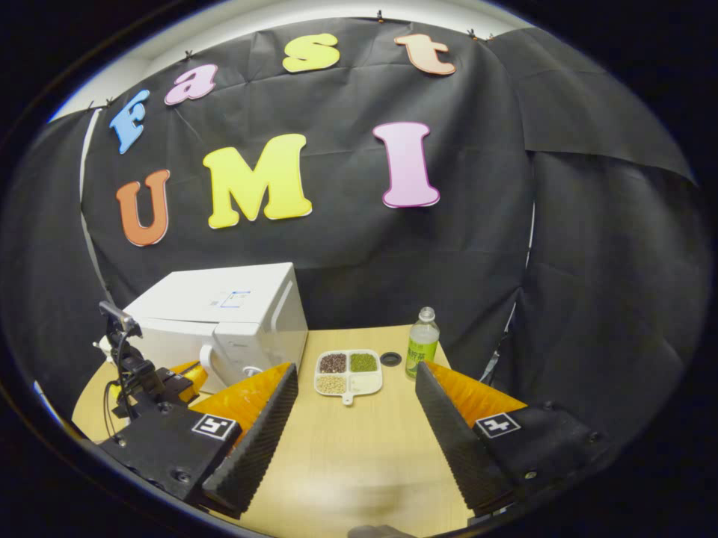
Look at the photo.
I'd like the distance from the camera to the wooden table at column 353, row 456.
[A] 0.312 metres
[B] 0.213 metres
[C] 0.145 metres
A
I'd like the distance from the camera to point column 504, row 400.
[A] 0.162 metres
[B] 0.041 metres
[C] 0.082 metres
[D] 0.321 metres
C
I'd like the distance from the camera to point column 501, row 294.
[A] 0.403 metres
[B] 0.800 metres
B
I'd like the distance from the camera to point column 152, row 255.
[A] 0.399 metres
[B] 0.672 metres
B
I'd like the distance from the camera to point column 434, row 128.
[A] 0.579 metres
[B] 1.041 metres
A
